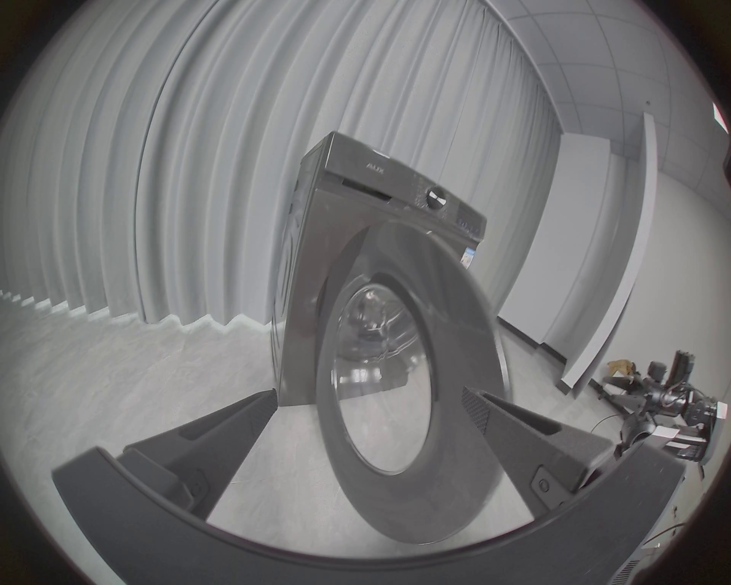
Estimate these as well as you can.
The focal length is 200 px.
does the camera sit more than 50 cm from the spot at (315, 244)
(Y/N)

N

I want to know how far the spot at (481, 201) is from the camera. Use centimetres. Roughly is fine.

130 cm

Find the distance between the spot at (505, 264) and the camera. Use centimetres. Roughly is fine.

188 cm

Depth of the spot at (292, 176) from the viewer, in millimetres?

724 mm

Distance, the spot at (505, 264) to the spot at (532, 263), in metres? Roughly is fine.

0.56 m

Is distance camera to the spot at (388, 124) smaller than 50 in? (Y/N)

Y

